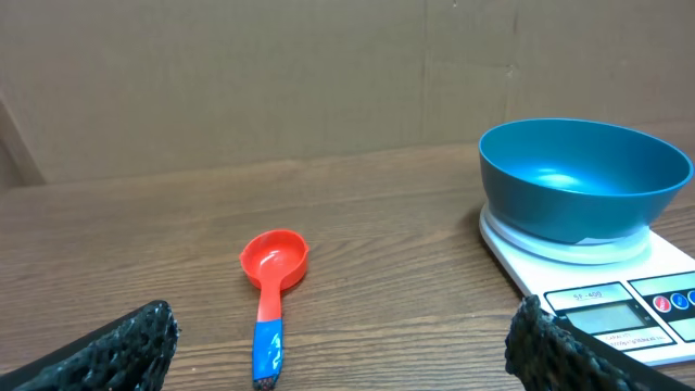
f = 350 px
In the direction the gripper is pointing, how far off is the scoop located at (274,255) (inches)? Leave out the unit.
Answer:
9.1
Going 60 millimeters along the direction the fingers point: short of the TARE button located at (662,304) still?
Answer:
yes
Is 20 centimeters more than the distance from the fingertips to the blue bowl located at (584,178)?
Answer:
no
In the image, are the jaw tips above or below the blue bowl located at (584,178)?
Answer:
below
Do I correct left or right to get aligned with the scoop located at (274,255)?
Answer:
left
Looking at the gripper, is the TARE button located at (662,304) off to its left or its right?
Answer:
right
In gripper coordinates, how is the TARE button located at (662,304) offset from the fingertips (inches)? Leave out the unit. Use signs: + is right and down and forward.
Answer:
9.6, 4.8, 5.3
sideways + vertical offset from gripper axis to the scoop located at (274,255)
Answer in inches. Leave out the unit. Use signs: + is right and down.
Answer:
-3.0, 5.7
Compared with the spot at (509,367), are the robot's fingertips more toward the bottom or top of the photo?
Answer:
top
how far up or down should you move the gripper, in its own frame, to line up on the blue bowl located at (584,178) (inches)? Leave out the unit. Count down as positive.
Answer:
3.1
